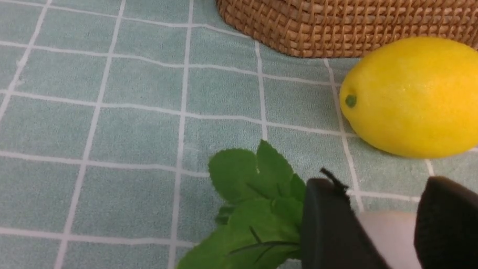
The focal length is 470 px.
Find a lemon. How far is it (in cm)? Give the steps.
Location: (421, 97)
Edge pixels: (421, 37), (421, 158)
Apparent size = 158 − 37 = 121 px
Actual size ≈ 6.3 cm
Depth = focal length × actual size / apparent size = 470 × 6.3 / 121 = 24.5 cm
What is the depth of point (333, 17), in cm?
29.6
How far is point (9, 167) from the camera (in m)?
0.230
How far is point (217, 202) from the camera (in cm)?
23.3
